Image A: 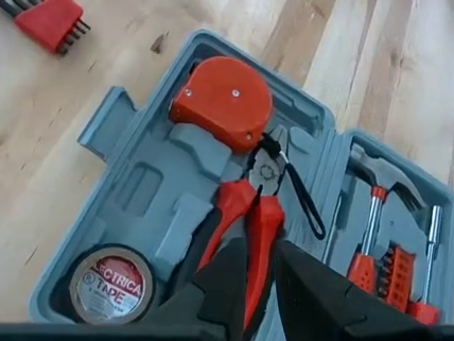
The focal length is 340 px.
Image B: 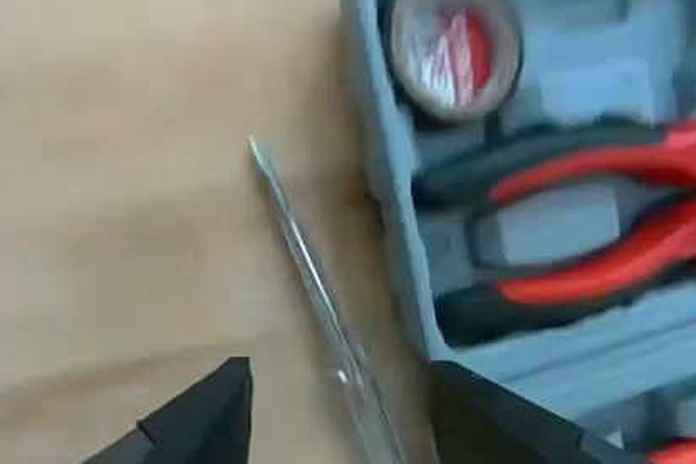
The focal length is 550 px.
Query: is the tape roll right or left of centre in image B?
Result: right
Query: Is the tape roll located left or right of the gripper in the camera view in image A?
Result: left
